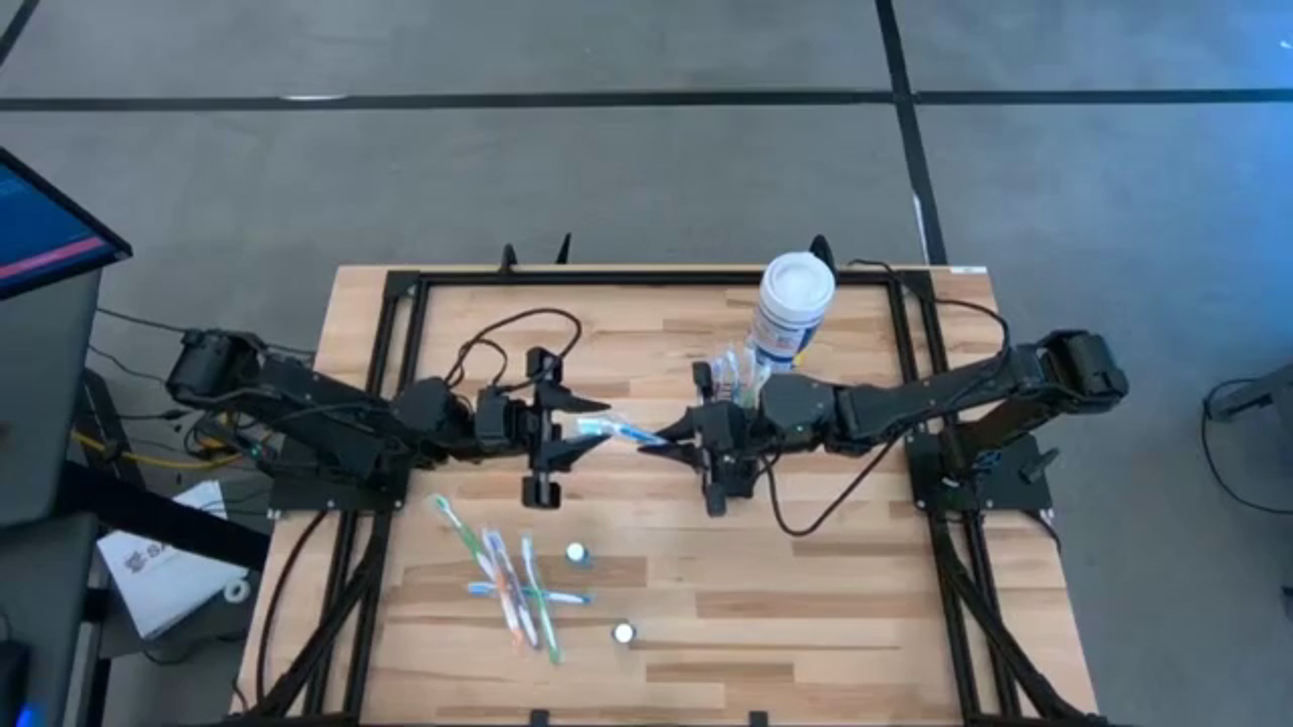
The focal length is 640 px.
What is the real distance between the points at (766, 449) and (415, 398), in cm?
39.9
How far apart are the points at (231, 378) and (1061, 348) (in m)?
0.91
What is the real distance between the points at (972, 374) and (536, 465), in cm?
48.0
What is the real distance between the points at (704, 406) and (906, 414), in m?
0.22
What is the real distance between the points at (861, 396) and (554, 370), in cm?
36.2
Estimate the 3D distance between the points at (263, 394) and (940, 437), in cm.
86.6
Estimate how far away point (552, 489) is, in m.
0.74
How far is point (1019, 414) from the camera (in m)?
0.78
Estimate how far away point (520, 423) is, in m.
0.72
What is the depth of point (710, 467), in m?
0.75
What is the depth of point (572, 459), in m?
0.73
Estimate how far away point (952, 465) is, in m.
0.90
